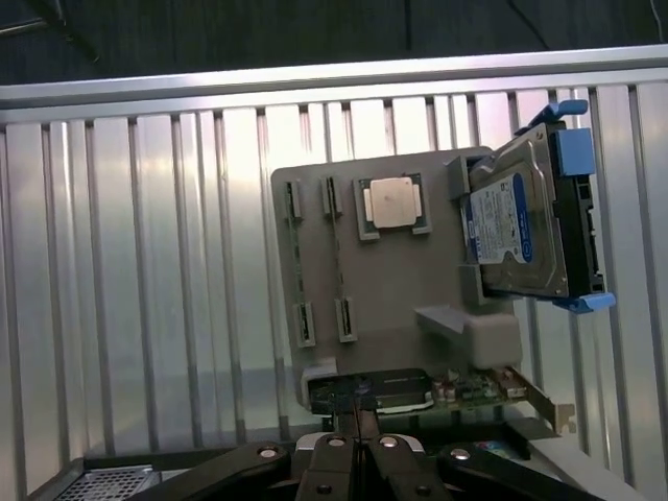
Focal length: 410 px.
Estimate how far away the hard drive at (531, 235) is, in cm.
25.5
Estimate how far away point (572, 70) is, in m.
0.39
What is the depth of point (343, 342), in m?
0.37
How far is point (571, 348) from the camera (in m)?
0.39
